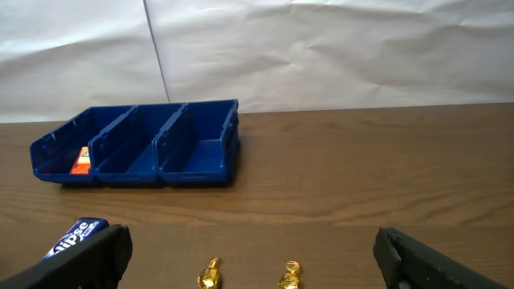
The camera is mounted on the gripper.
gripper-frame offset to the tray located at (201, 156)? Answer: left by 0.103 m / down by 0.163 m / forward by 0.327 m
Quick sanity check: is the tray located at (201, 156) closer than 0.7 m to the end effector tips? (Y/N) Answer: Y
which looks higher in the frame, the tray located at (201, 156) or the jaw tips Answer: the tray located at (201, 156)
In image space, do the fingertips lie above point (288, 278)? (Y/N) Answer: Y
